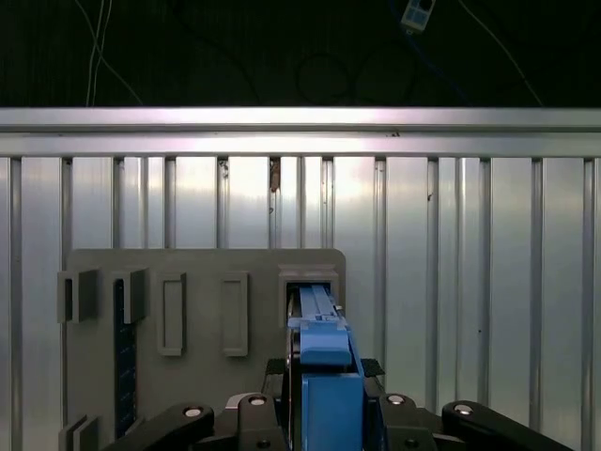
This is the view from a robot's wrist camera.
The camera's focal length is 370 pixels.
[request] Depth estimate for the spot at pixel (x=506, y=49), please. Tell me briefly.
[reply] Seen from the camera, the spot at pixel (x=506, y=49) lies at a depth of 1.110 m.
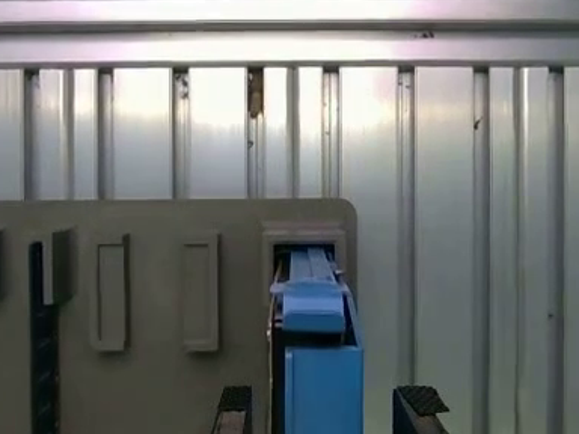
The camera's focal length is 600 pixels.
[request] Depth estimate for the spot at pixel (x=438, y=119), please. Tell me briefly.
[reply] Seen from the camera, the spot at pixel (x=438, y=119) lies at a depth of 0.315 m.
